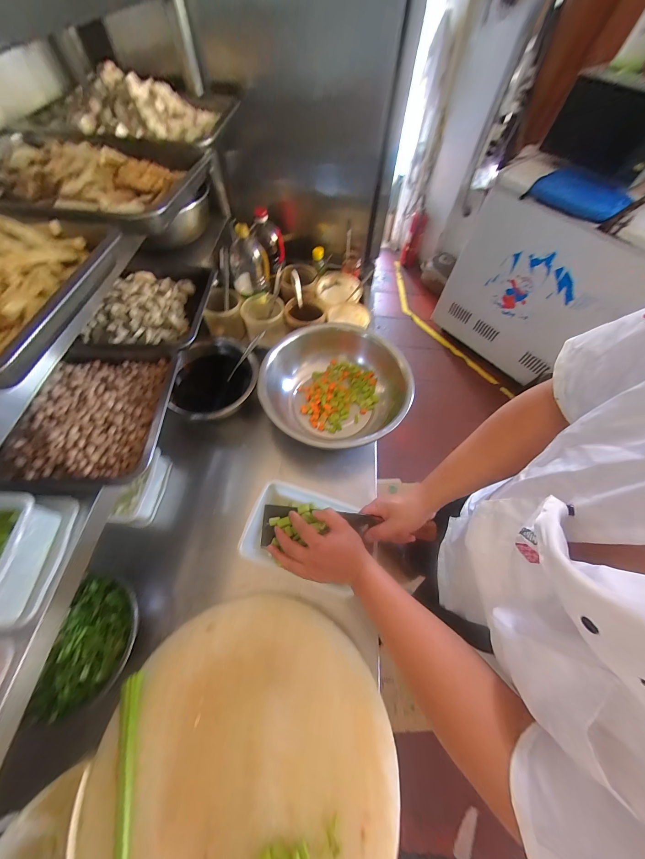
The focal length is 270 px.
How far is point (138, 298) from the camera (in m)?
0.61
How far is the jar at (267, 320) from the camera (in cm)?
87.1
